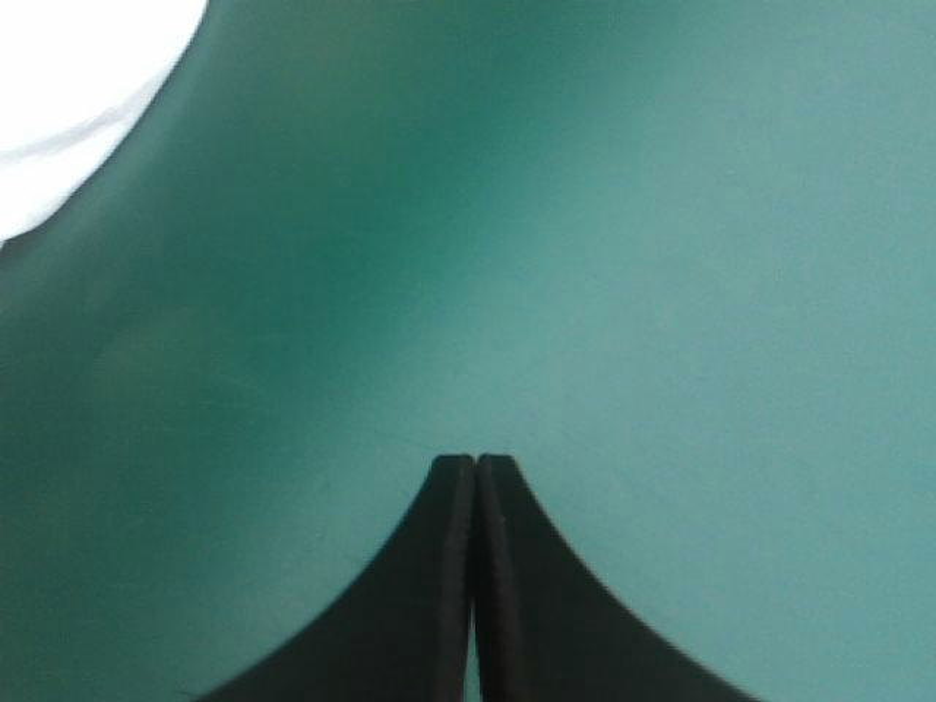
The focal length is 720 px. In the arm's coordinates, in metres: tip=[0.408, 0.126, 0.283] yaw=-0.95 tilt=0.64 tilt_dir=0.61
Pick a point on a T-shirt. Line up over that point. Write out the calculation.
T-shirt: at (66, 103)
Going straight down, the gripper lands at: (461, 514)
Gap right in the image ≈ -0.191 m
Gap up in the image ≈ 0.183 m
Image right, in the arm's axes = (cos(yaw), sin(yaw)) = (cos(-0.95), sin(-0.95)) = (0.582, -0.813)
Image up, in the arm's axes = (-sin(yaw), cos(yaw)) = (0.813, 0.582)
Move = gap right * image right + gap up * image up = -0.191 * (0.582, -0.813) + 0.183 * (0.813, 0.582) = (0.038, 0.262) m
Goal = tip + move = (0.408, 0.126) + (0.038, 0.262) = (0.446, 0.388) m
Length of the move = sqrt(0.038^2 + 0.262^2) = 0.265 m
Lined up already (within 0.02 m)? 0.265 >= 0.02, so no
